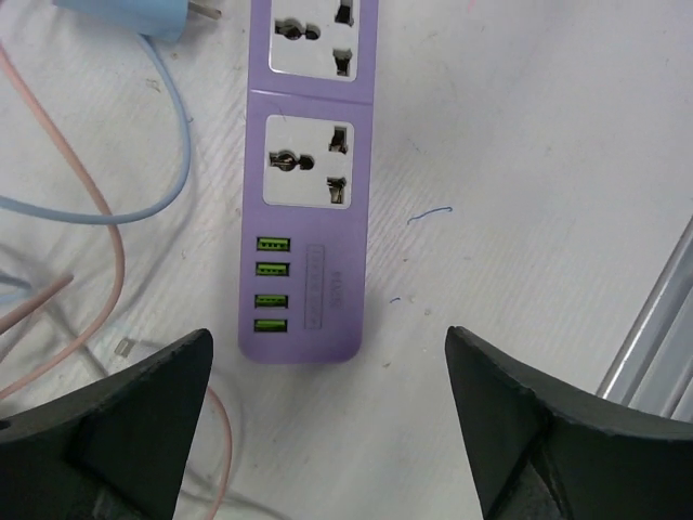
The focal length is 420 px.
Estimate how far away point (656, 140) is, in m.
0.23
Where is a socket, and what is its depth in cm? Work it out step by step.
Pixel: (309, 157)
Endpoints: (265, 159), (352, 165)
Span in pixels = sqrt((352 - 265)^2 + (165 - 159)^2) = 87 px
True span ≈ 3.3 cm
Distance = focal length * true span / span in pixels = 420 * 3.3 / 87 = 15.9 cm
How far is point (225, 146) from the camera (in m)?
0.18
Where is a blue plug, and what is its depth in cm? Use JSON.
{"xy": [157, 18], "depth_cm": 15.6}
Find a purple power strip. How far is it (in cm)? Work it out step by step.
Pixel: (323, 286)
Endpoints: (245, 178), (368, 183)
Span in pixels = sqrt((368 - 245)^2 + (183 - 178)^2) = 123 px
True span ≈ 4.7 cm
Distance = focal length * true span / span in pixels = 420 * 4.7 / 123 = 16.0 cm
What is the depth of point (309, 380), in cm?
19.3
